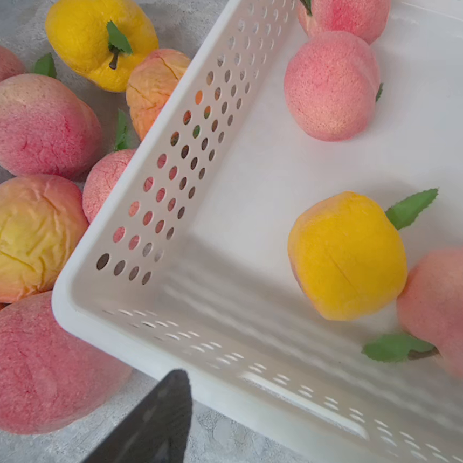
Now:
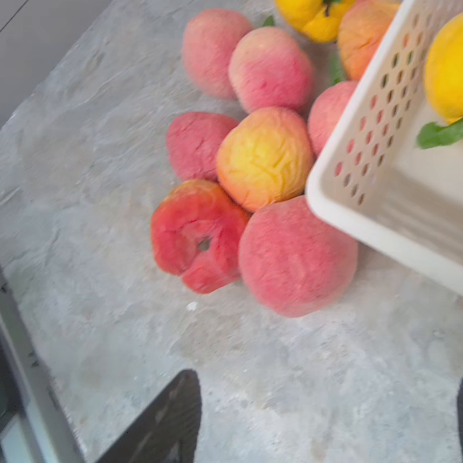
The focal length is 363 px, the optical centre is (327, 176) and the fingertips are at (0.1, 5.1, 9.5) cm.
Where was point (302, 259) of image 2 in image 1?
[52, 373]
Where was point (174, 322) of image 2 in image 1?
out of view
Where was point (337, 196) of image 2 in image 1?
[91, 302]
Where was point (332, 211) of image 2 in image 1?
[82, 322]
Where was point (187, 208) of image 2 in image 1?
out of view
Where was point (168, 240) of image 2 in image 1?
out of view
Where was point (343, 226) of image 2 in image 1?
[92, 340]
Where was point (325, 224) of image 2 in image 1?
[74, 336]
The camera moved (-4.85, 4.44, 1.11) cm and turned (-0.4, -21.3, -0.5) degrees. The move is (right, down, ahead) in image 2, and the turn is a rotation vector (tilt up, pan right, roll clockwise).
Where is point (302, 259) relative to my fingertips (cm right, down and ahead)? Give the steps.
Match in image 1: (52, 373)
Lens distortion: small
Without the rotation = (52, 373) rotated by (0.4, 21.3, 0.5) degrees = (223, 335)
Parallax in x = 223 - 302 = -79 px
Pixels from centre = 223 - 327 = -104 px
Depth = (focal length * move right - pixels from centre * move ahead) / parallax = (363 * (-4.85) - (-104) * 1.11) / (-79) = (-1760.55 - (-115.44)) / (-79) = -1645.11 / (-79) = 20.8 cm
Right of the camera ≈ -1.4 cm
Down from the camera ≈ 4.4 cm
From the fingertips = (right, down, depth) - fingertips = (-1.4, 4.4, 20.8) - (0.1, 5.1, 9.5) = (-1.5, -0.7, 11.3) cm
Between the fingers? no
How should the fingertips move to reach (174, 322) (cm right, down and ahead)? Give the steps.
Match in image 1: out of view, so can't triangulate
Depth ≈ 29.3 cm
Right of the camera ≈ -12.2 cm
Down from the camera ≈ 10.9 cm
From the fingertips = (right, down, depth) - fingertips = (-12.2, 10.9, 29.3) - (0.1, 5.1, 9.5) = (-12.3, 5.8, 19.8) cm
Between the fingers? no
